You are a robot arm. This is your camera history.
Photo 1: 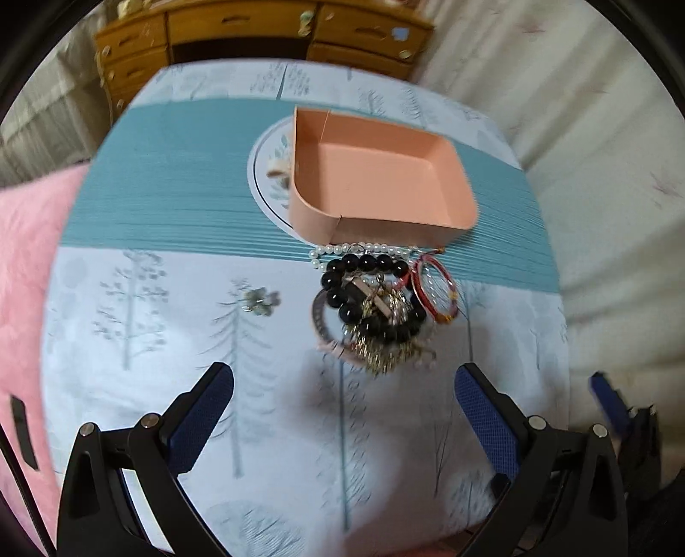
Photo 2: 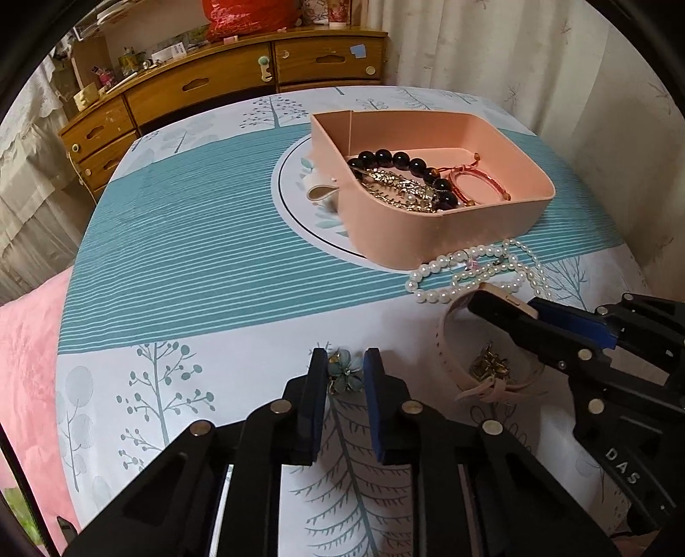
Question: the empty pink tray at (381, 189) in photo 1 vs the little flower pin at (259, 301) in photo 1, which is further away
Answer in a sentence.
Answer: I think the empty pink tray.

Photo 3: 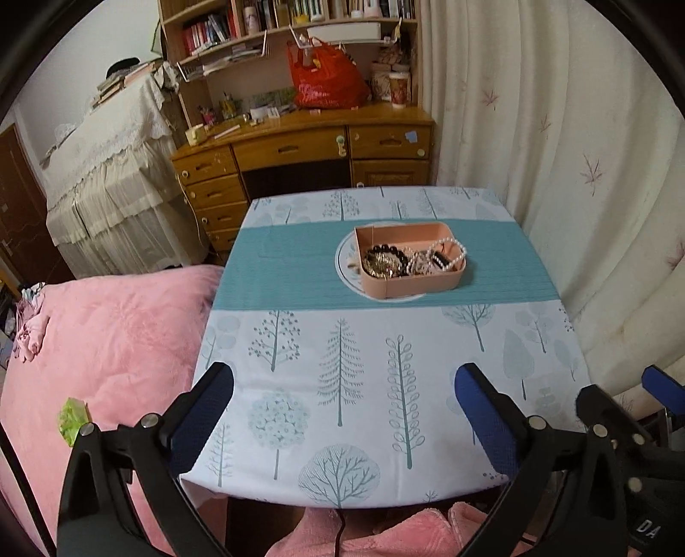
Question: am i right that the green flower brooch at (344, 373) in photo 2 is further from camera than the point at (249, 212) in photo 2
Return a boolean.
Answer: False

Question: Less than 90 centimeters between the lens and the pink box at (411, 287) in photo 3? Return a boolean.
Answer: True

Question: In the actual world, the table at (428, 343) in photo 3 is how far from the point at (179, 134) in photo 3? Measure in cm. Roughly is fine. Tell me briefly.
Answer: Approximately 150 centimeters.

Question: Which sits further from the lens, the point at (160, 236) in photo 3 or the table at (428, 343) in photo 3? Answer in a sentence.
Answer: The point at (160, 236) in photo 3 is more distant.

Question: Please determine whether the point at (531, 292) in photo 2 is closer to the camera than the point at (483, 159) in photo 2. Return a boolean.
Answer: True

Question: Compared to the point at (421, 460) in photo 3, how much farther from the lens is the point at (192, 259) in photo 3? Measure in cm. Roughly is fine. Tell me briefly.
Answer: Looks like 105 centimeters.

